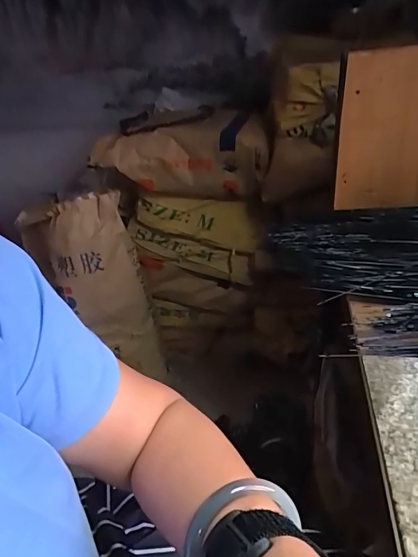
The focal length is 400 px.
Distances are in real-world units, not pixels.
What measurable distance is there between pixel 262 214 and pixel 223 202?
12.9cm

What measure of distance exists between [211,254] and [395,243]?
81.5 centimetres

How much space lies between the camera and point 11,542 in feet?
0.629

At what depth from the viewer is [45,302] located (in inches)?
9.75

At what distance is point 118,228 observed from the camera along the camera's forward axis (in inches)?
49.28

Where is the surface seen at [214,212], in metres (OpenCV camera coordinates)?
(0.018, -0.206, 1.247)

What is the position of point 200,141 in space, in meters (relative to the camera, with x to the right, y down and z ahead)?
(-0.025, -0.397, 1.166)

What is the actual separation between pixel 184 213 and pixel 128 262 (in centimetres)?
23.7

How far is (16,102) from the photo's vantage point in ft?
6.069

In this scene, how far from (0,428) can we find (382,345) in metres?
0.410

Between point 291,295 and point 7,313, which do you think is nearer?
point 7,313

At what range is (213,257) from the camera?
1.348m

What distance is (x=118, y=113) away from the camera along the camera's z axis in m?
1.732

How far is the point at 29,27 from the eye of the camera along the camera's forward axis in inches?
61.63

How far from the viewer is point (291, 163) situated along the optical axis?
1186mm

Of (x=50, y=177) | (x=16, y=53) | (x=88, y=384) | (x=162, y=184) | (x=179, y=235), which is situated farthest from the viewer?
(x=50, y=177)

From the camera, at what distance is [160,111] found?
161.2 cm

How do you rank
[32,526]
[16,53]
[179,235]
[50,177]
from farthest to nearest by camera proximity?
[50,177] → [16,53] → [179,235] → [32,526]

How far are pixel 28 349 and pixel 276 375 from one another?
4.179 ft

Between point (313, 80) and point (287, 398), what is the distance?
0.979 metres

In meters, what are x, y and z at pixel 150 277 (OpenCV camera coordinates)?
(-0.217, -0.003, 1.496)

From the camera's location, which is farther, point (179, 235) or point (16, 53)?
point (16, 53)

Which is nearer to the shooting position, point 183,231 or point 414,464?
point 414,464
